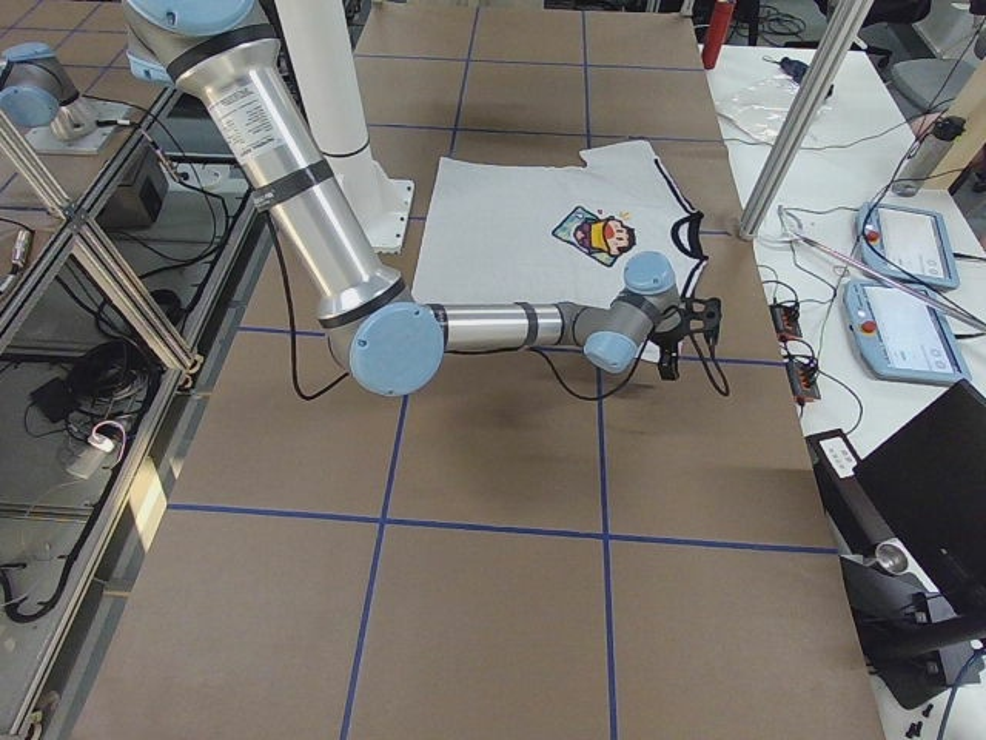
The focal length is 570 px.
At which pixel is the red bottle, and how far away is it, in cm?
(718, 25), 200.2 cm
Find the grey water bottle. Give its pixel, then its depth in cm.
(932, 139), 162.0 cm
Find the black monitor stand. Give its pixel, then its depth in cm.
(911, 637), 90.9 cm
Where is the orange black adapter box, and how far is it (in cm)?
(784, 316), 138.4 cm
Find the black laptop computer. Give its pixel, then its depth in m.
(923, 486), 0.882 m
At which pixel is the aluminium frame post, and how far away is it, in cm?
(837, 31), 102.8 cm
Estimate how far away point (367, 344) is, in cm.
65.3
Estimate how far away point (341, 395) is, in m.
1.177
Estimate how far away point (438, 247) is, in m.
1.419
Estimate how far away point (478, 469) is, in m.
1.079
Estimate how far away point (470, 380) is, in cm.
119.4
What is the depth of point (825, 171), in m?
1.773
